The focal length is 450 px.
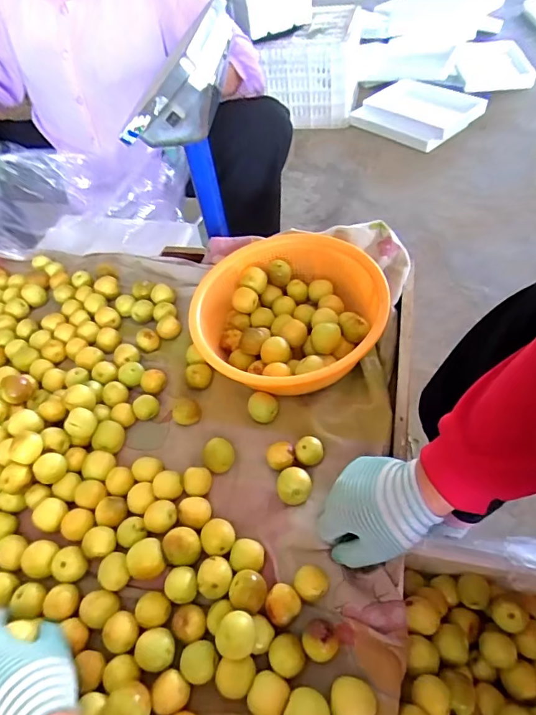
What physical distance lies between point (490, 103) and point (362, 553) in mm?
1829

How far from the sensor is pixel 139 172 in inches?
38.08

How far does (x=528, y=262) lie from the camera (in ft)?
4.267

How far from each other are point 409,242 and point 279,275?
72.0 cm

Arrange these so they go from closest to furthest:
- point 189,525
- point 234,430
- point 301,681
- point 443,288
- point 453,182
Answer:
point 301,681 → point 189,525 → point 234,430 → point 443,288 → point 453,182

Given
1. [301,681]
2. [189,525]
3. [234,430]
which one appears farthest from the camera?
[234,430]

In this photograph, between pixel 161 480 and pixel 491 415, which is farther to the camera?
pixel 161 480

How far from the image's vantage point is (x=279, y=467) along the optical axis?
55.1cm

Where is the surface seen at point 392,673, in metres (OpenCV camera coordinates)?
(0.117, 0.298, 0.427)

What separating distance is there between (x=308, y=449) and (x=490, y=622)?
0.285m

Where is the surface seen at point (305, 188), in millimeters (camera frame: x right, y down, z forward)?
(127, -570, 1525)

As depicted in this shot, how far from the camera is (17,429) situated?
0.576 m

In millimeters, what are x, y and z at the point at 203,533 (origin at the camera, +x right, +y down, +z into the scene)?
(-71, 195, 503)

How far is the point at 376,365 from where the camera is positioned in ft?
2.098

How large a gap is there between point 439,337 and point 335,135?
1.012 m

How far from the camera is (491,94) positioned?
1.681 meters

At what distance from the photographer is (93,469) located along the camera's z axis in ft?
1.851

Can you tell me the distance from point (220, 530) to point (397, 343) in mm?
358

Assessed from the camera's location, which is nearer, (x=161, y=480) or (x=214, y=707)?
(x=214, y=707)

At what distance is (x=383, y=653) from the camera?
1.429 ft

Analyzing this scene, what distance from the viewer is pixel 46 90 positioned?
2.971 feet

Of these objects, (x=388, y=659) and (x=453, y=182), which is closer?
(x=388, y=659)

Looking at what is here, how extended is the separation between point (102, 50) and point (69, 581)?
0.900 meters
